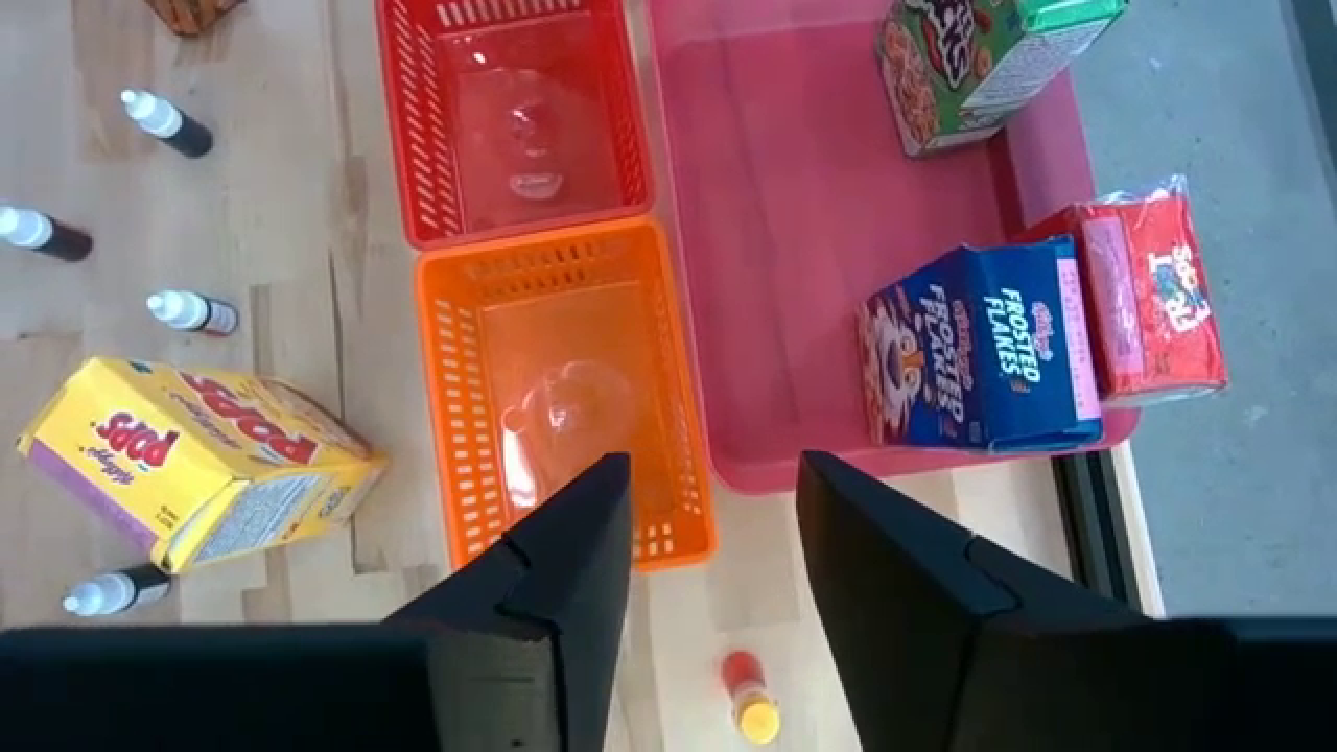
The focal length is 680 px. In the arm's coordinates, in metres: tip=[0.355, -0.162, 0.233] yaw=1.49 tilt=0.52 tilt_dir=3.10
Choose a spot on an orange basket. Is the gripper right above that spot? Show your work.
Orange basket: at (554, 387)
Spot straight below the gripper: (702, 487)
Error right in the image ≈ -0.073 m
Error up in the image ≈ 0.051 m
Image right, in the arm's axes = (cos(yaw), sin(yaw)) = (cos(1.49), sin(1.49)) = (0.081, 0.997)
Image up, in the arm's axes = (-sin(yaw), cos(yaw)) = (-0.997, 0.081)
Move = error right × image right + error up × image up = -0.073 × (0.081, 0.997) + 0.051 × (-0.997, 0.081) = (-0.057, -0.069) m
New position = tip + move = (0.355, -0.162) + (-0.057, -0.069) = (0.298, -0.231) m
Length of the move = √((-0.057)² + (-0.069)²) = 0.089 m
Lined up (within 0.02 m)? 0.089 ≥ 0.02, so no
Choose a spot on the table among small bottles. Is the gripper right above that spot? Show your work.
Table among small bottles: at (205, 235)
Spot straight below the gripper: (702, 487)
Error right in the image ≈ -0.262 m
Error up in the image ≈ 0.131 m
Image right, in the arm's axes = (cos(yaw), sin(yaw)) = (cos(1.49), sin(1.49)) = (0.081, 0.997)
Image up, in the arm's axes = (-sin(yaw), cos(yaw)) = (-0.997, 0.081)
Move = error right × image right + error up × image up = -0.262 × (0.081, 0.997) + 0.131 × (-0.997, 0.081) = (-0.152, -0.251) m
New position = tip + move = (0.355, -0.162) + (-0.152, -0.251) = (0.203, -0.413) m
Length of the move = √((-0.152)² + (-0.251)²) = 0.293 m
Lined up (within 0.02 m)? 0.293 ≥ 0.02, so no
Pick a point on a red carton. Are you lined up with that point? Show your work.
Red carton: at (1150, 295)
Spot straight below the gripper: (702, 487)
Error right in the image ≈ 0.148 m
Error up in the image ≈ 0.064 m
Image right, in the arm's axes = (cos(yaw), sin(yaw)) = (cos(1.49), sin(1.49)) = (0.081, 0.997)
Image up, in the arm's axes = (-sin(yaw), cos(yaw)) = (-0.997, 0.081)
Move = error right × image right + error up × image up = 0.148 × (0.081, 0.997) + 0.064 × (-0.997, 0.081) = (-0.052, 0.153) m
New position = tip + move = (0.355, -0.162) + (-0.052, 0.153) = (0.303, -0.009) m
Length of the move = √((-0.052)² + 0.153²) = 0.162 m
Lined up (within 0.02 m)? 0.162 ≥ 0.02, so no
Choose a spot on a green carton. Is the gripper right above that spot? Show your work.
Green carton: at (982, 65)
Spot straight below the gripper: (702, 487)
Error right in the image ≈ 0.115 m
Error up in the image ≈ 0.171 m
Image right, in the arm's axes = (cos(yaw), sin(yaw)) = (cos(1.49), sin(1.49)) = (0.081, 0.997)
Image up, in the arm's axes = (-sin(yaw), cos(yaw)) = (-0.997, 0.081)
Move = error right × image right + error up × image up = 0.115 × (0.081, 0.997) + 0.171 × (-0.997, 0.081) = (-0.161, 0.129) m
New position = tip + move = (0.355, -0.162) + (-0.161, 0.129) = (0.194, -0.033) m
Length of the move = √((-0.161)² + 0.129²) = 0.206 m
Lined up (within 0.02 m)? 0.206 ≥ 0.02, so no
